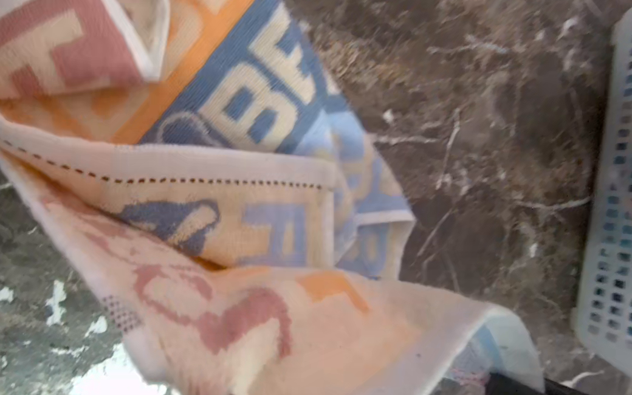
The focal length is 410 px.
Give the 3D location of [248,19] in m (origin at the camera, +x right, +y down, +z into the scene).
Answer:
(-0.029, -0.069, 0.167)

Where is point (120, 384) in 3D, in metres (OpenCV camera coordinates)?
(-0.101, 0.092, 0.197)

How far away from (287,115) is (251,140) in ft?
0.067

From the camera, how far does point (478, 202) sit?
0.351 metres

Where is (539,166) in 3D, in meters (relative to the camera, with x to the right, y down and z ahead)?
(0.174, -0.025, 0.392)

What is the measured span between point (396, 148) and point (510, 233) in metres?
0.141

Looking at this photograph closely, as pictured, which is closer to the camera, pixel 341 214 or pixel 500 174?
pixel 341 214

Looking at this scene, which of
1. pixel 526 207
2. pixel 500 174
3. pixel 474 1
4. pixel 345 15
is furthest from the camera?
pixel 526 207

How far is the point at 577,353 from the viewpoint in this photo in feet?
1.516

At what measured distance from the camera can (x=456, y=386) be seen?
14.23 inches

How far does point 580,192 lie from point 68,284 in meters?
0.428

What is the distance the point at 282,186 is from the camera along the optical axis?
0.644ft

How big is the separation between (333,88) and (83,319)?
17.5cm

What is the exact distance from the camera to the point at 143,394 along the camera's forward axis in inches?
8.06

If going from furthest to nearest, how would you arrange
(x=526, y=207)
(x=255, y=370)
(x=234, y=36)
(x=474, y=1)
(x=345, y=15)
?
(x=526, y=207) > (x=474, y=1) > (x=345, y=15) > (x=234, y=36) > (x=255, y=370)

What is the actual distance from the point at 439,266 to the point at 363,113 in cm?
12.7

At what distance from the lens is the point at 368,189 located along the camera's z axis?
0.263 meters

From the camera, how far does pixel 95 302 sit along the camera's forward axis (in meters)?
0.184

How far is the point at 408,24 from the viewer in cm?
28.9

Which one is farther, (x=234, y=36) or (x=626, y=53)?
(x=626, y=53)

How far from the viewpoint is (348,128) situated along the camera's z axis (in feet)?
0.807

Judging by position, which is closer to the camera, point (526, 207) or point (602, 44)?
point (526, 207)

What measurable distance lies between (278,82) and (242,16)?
0.032 m
